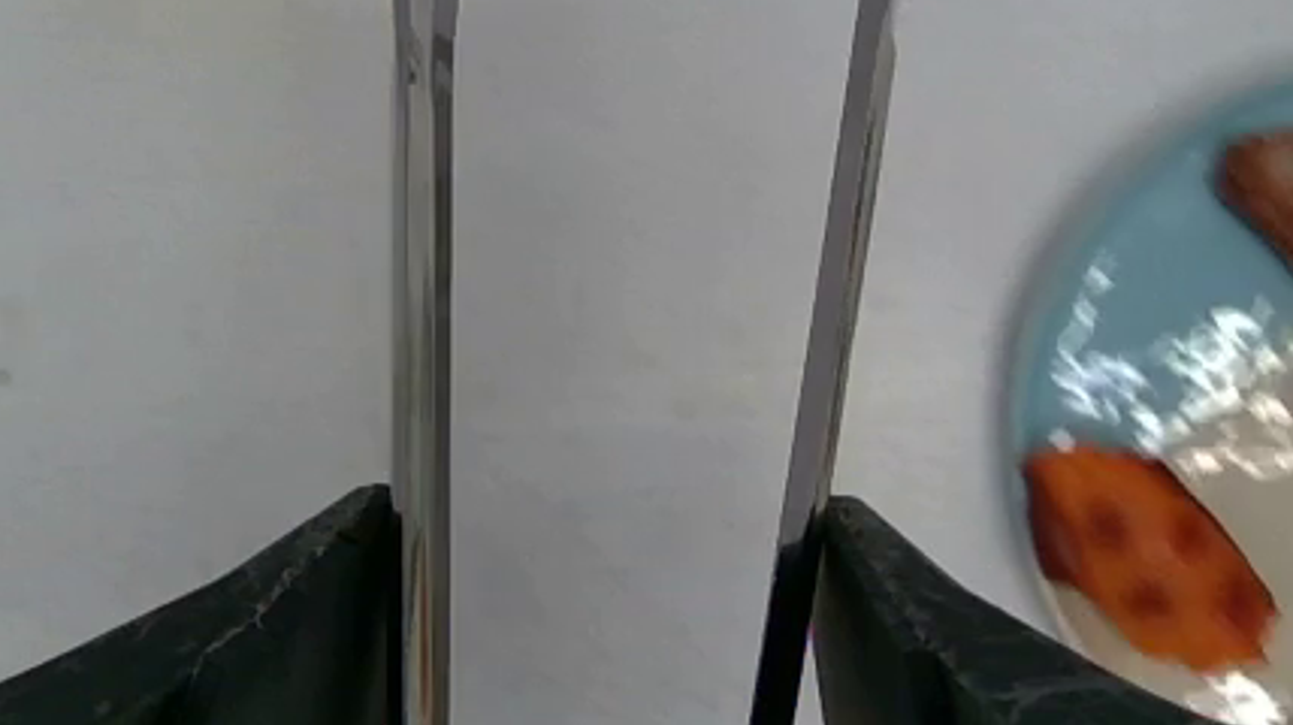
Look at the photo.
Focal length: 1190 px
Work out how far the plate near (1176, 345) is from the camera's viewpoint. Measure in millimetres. 320 mm
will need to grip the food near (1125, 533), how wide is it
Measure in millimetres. 36 mm
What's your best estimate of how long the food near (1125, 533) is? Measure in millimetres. 74 mm
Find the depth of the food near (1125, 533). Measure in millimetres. 299 mm
